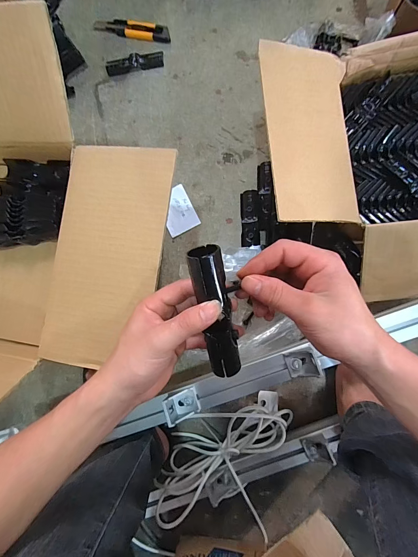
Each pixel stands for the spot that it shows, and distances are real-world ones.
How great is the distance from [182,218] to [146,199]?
283 mm

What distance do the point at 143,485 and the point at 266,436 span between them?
9.48 inches

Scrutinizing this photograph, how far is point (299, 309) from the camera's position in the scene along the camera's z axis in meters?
0.23

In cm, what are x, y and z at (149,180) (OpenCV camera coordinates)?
(-7.0, -11.4, 34.5)

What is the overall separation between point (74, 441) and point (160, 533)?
0.50m

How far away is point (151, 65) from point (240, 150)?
0.29 metres

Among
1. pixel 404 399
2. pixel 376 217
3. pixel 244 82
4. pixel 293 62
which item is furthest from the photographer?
pixel 244 82

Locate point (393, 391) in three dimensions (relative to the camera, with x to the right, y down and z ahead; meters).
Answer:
(0.152, 0.093, 0.244)

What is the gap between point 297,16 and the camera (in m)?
0.62

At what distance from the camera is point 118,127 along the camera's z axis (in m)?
0.66

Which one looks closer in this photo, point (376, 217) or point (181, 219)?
point (376, 217)

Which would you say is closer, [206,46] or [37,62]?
[37,62]

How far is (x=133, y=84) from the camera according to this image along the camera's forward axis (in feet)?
2.19

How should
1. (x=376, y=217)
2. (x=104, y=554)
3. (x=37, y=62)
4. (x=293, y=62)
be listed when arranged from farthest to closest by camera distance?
(x=376, y=217) → (x=293, y=62) → (x=37, y=62) → (x=104, y=554)

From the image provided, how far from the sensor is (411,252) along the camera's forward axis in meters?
0.44

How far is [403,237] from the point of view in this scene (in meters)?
0.43

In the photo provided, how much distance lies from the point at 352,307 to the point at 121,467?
0.35 meters

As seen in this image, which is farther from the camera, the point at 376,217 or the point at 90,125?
the point at 90,125

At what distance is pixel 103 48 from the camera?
0.68 meters

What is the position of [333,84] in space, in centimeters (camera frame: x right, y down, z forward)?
(19.0, -29.7, 45.2)

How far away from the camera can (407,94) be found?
490 mm

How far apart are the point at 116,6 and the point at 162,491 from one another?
103.4 centimetres

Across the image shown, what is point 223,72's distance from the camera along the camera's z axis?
0.63 metres
